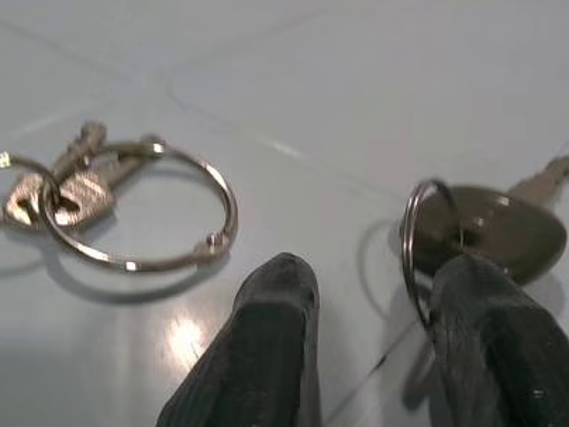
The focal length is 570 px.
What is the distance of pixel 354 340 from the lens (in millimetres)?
111

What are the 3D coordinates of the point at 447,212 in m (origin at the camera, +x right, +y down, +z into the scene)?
(0.039, 0.000, 0.134)

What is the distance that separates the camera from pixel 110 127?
152 millimetres

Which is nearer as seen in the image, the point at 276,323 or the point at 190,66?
the point at 276,323

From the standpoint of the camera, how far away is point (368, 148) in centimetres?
16.2

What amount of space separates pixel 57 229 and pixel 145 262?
0.02m

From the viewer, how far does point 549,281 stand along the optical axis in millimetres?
129

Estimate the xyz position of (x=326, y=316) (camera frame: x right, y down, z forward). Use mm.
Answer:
(8, 21, 115)

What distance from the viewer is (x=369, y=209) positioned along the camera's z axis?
14.2 cm

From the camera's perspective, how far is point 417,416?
10.0cm

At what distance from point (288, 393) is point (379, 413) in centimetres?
4.0

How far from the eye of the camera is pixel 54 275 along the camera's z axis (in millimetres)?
117

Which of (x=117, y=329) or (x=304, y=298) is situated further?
(x=117, y=329)

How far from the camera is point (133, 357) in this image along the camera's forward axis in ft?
0.35

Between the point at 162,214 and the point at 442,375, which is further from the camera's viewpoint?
the point at 162,214

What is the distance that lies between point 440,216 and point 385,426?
0.178 feet

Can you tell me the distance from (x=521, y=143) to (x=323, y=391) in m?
0.11
